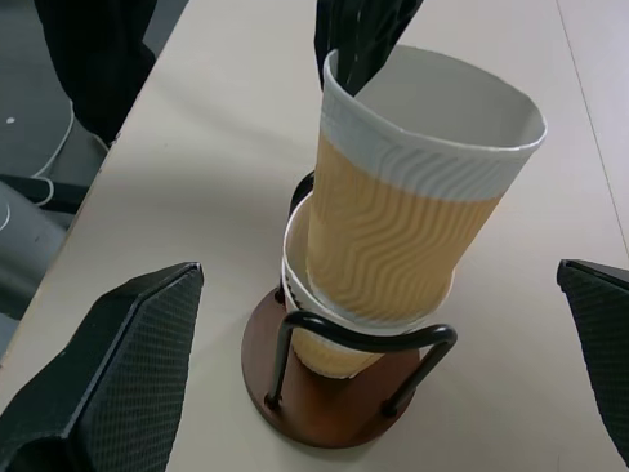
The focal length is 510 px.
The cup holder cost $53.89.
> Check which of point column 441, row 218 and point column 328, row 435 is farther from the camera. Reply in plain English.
Point column 328, row 435, by depth.
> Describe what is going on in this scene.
A robot gripper is over a pale table, with one of its dark fingers reaching into the top of a paper cup. The cup is tilted and sits partly inside another paper cup, which stands in a holder with a round base and bent rods. Part of the floor and some dark items can be seen past the table's edge.
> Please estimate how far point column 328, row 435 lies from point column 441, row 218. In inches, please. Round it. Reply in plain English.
About 6 inches, straight-line.
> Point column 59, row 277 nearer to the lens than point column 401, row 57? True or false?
false
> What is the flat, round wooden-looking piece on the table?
The base of a cup holder
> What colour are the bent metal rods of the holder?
The bent rods are black.
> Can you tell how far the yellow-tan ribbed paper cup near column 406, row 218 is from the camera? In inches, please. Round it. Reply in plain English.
That's 6 inches.
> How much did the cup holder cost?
The cup holder cost $53.89.
